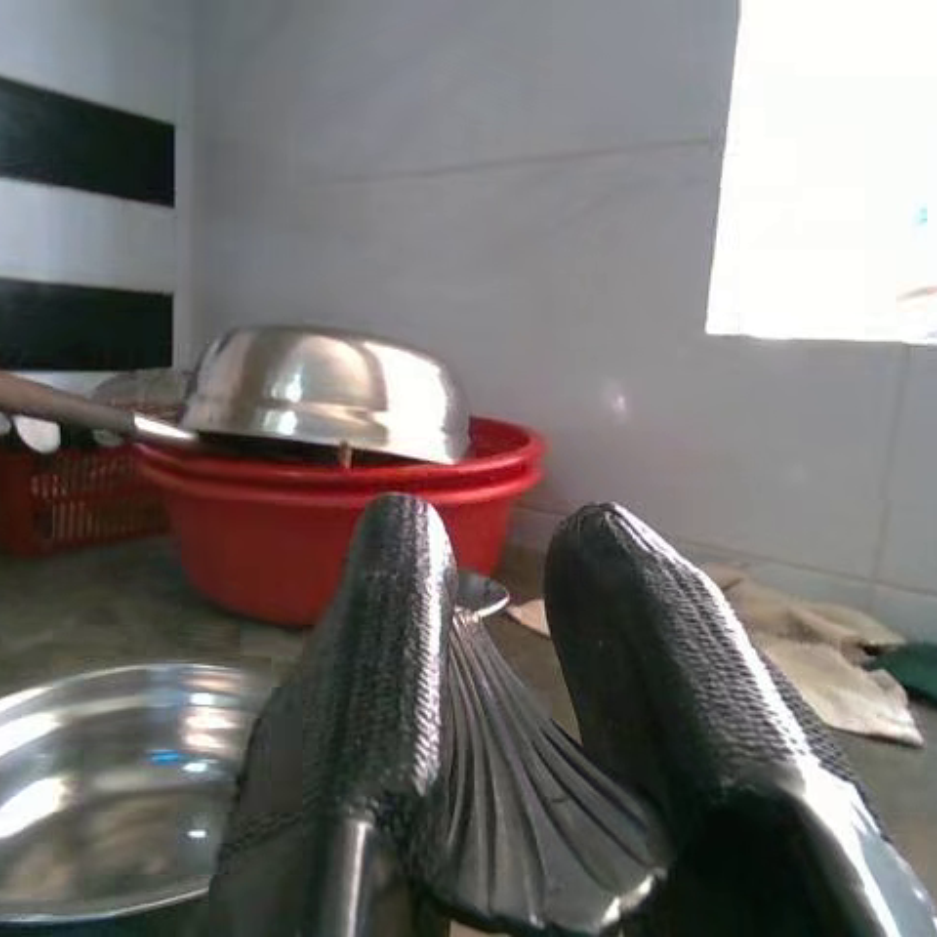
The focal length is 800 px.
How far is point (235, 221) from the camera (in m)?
0.897
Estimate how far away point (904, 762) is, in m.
0.373
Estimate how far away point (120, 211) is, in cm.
86.8
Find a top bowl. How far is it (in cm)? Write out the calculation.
Location: (282, 381)
Edges: (198, 372), (465, 406)
Size in the image = √((465 - 198)² + (406 - 372)²) = 269 px
Physical size ≈ 17.7 cm
Distance from the camera = focal length · physical size / size in the image = 800 · 17.7 / 269 = 52.6 cm
